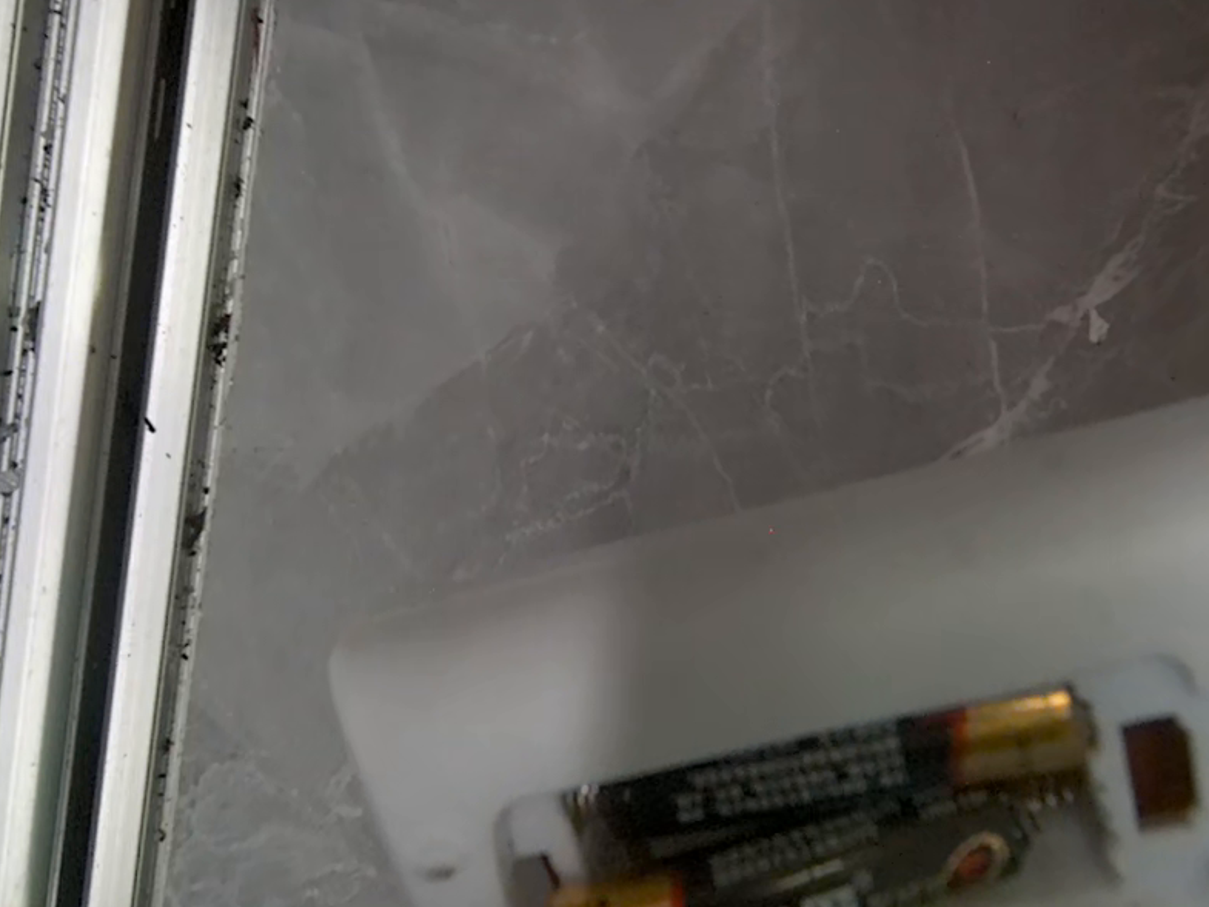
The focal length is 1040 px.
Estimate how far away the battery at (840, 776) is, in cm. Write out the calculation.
Actual size: about 4.7 cm
Endpoints: (578, 831), (1092, 725)
Size in the image = sqrt((1092 - 578)^2 + (831 - 725)^2) = 525 px
Distance = focal length * actual size / size in the image = 1040 * 4.7 / 525 = 9.3 cm
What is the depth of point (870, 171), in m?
0.236
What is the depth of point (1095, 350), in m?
0.255
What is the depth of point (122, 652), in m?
0.205
